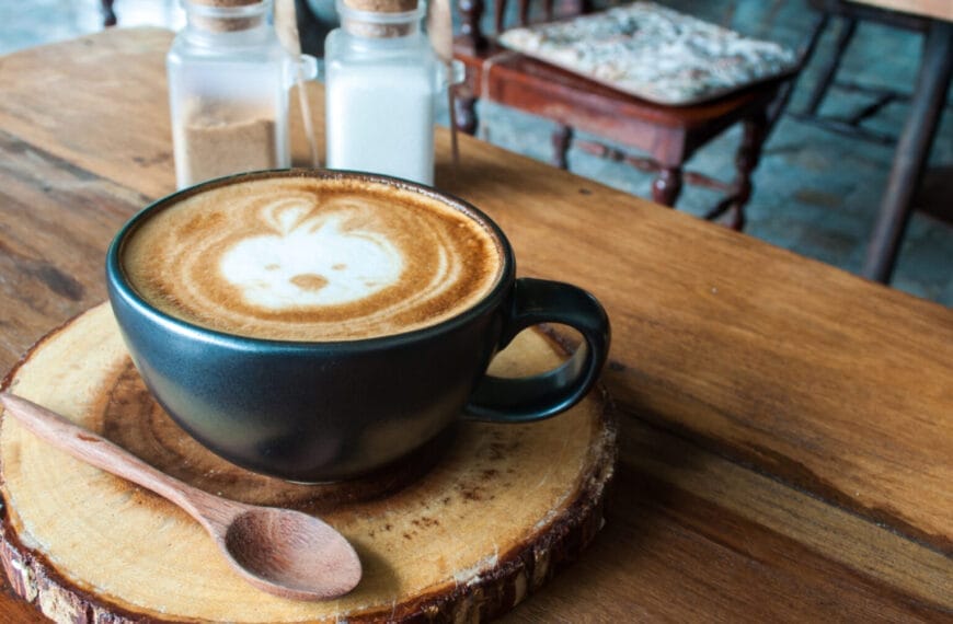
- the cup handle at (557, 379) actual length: 4.3 cm.
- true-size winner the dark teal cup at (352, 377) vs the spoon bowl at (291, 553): The dark teal cup.
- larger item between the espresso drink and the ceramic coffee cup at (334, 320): The ceramic coffee cup.
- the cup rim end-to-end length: 10.5 cm.
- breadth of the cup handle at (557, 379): 2.9 cm.
